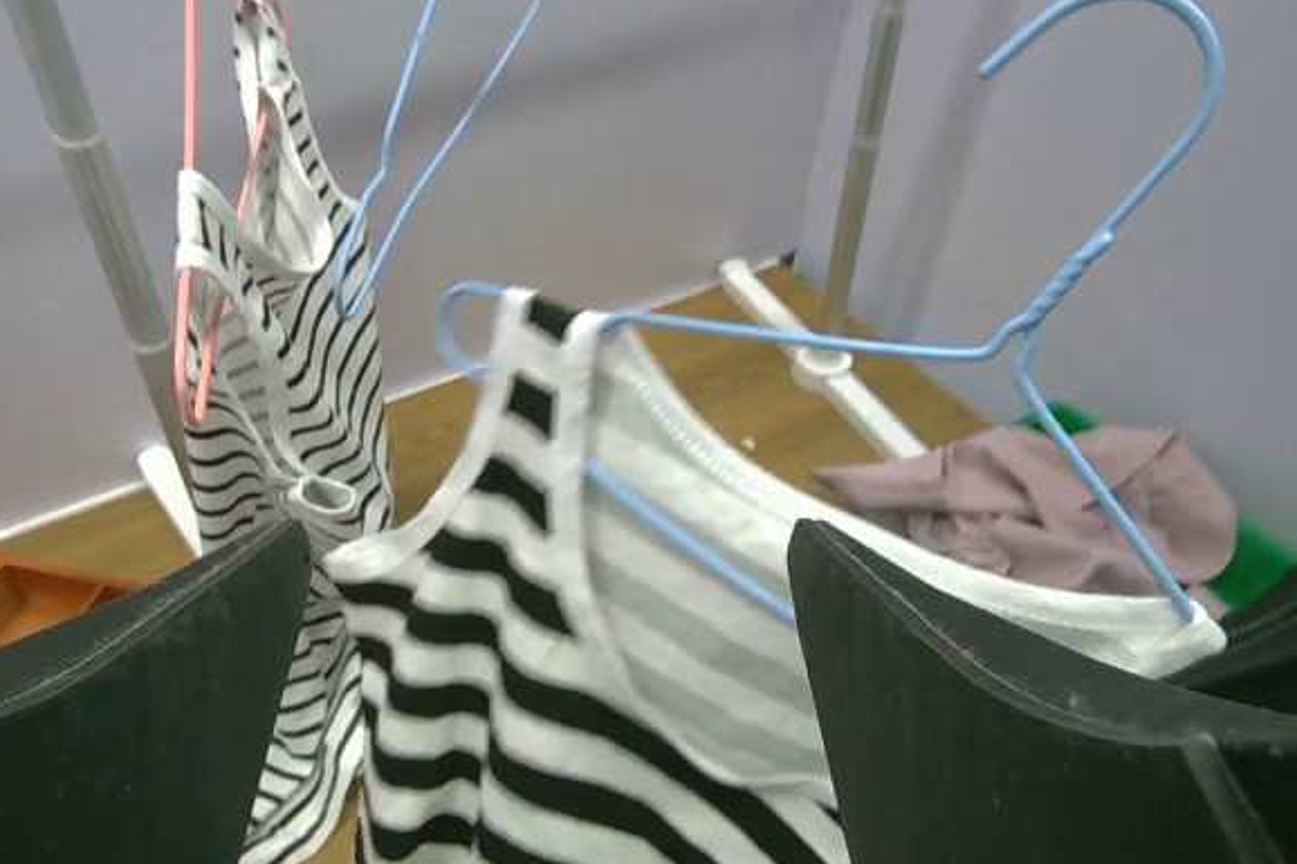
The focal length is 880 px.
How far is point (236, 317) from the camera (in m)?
0.387
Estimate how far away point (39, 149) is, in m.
0.591
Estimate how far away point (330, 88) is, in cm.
66.6
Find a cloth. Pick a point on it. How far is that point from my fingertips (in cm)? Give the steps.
Where the fingertips would meet: pixel (547, 543), depth: about 14.9 cm
Cloth: pixel (292, 438), depth: about 46.0 cm
Ahead = object depth - fingertip depth = 46.0 - 14.9 = 31.1 cm
Right of the fingertips: about -14.7 cm
Down from the fingertips: about -1.6 cm
Straight-line distance = sqrt(ahead^2 + right^2 + down^2) = sqrt(31.1^2 + (-14.7)^2 + (-1.6)^2) = 34.4 cm
